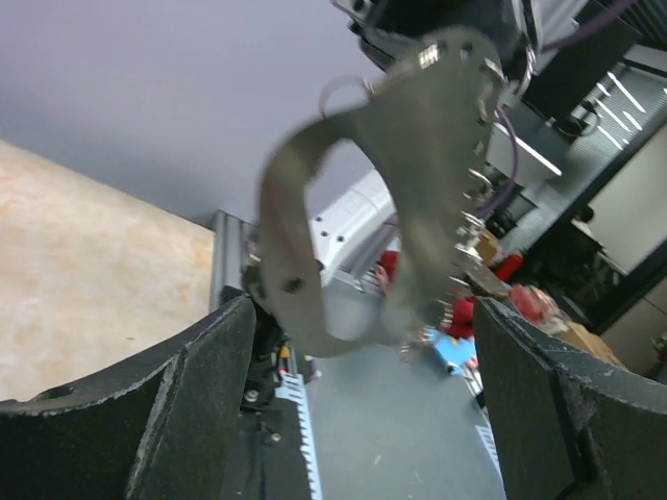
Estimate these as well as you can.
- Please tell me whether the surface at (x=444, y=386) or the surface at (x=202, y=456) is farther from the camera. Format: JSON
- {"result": "surface at (x=444, y=386)"}
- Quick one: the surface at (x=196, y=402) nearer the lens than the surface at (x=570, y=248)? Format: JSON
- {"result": true}
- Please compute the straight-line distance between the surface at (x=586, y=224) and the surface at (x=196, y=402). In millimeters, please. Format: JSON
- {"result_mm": 5494}
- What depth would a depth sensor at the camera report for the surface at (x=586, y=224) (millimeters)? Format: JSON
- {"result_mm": 4798}
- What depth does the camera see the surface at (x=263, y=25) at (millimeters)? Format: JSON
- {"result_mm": 655}
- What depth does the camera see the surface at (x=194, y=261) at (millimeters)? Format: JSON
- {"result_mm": 661}
